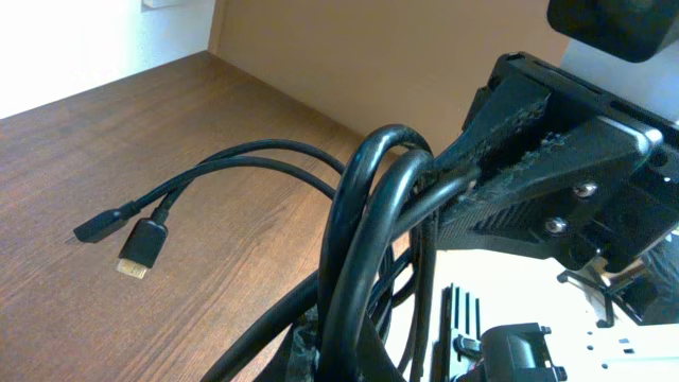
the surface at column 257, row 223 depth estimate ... 55.5 centimetres.
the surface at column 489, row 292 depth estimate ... 65.5 centimetres.
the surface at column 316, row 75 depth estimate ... 87.2 centimetres.
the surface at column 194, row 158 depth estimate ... 60.4 centimetres.
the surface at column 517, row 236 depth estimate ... 14.6 centimetres.
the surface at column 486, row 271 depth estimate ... 70.0 centimetres.
